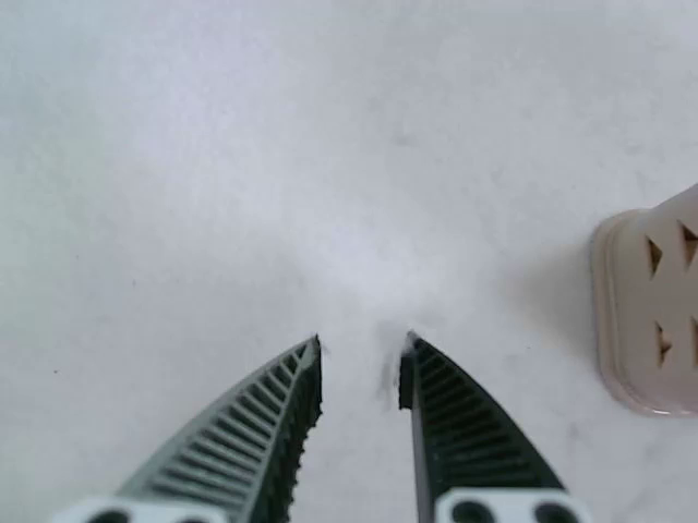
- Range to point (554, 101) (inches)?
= 7.7
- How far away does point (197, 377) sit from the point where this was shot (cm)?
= 17.3
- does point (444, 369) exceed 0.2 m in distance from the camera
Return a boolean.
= false
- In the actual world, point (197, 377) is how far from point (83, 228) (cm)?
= 7.1
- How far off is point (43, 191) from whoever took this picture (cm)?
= 18.7
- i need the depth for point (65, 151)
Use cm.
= 19.0
